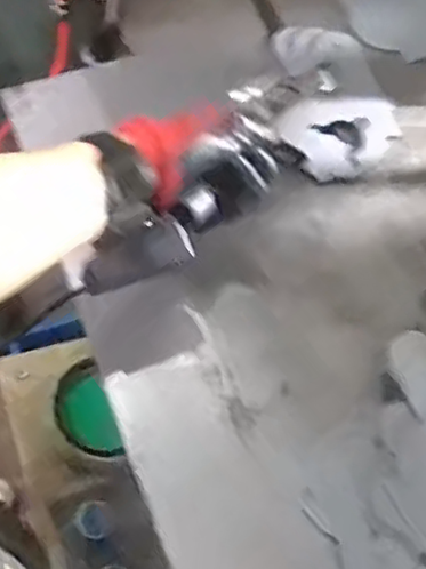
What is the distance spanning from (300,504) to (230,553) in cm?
6.2

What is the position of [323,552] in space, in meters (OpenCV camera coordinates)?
(0.075, 0.186, 0.528)

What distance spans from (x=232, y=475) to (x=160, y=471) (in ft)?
0.175

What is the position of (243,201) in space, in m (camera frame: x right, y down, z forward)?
(0.021, -0.059, 0.529)

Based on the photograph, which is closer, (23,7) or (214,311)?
(214,311)

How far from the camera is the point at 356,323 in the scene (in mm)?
611

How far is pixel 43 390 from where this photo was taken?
2.043ft

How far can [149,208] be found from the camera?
18.56 inches

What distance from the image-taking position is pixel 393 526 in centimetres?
50.9

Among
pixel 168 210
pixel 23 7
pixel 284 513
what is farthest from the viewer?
pixel 23 7

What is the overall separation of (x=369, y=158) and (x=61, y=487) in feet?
1.258

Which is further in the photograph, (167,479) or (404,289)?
(404,289)

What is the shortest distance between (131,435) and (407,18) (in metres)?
0.500

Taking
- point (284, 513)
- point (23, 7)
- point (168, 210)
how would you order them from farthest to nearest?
point (23, 7) → point (284, 513) → point (168, 210)

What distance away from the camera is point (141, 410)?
564 millimetres

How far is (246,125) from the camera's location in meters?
0.529

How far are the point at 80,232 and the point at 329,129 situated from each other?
1.016 feet

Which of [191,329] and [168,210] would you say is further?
[191,329]

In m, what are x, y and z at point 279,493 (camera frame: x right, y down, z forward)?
(0.046, 0.151, 0.545)

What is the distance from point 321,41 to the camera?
69.9 centimetres

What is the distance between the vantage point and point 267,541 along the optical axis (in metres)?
0.538

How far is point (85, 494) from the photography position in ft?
1.958

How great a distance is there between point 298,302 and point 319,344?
3.8 cm
